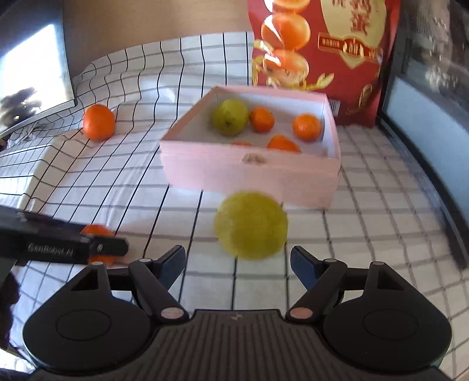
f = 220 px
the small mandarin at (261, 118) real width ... 4.4 cm
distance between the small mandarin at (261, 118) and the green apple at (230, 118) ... 5.0 cm
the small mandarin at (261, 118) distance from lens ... 32.8 cm
